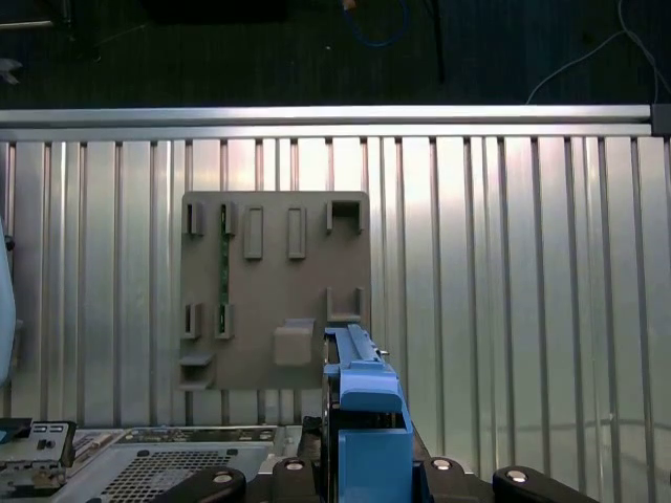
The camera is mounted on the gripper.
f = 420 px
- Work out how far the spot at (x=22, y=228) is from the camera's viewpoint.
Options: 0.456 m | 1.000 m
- 0.456 m
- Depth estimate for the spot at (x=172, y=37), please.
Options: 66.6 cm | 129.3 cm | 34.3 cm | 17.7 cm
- 129.3 cm
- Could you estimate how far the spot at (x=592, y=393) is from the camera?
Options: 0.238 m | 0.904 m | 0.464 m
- 0.464 m
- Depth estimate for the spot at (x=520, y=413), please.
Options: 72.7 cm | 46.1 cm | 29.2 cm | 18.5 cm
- 46.1 cm
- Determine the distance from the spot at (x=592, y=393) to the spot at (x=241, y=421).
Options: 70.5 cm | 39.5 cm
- 39.5 cm
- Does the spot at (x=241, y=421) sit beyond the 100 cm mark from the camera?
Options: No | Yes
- No
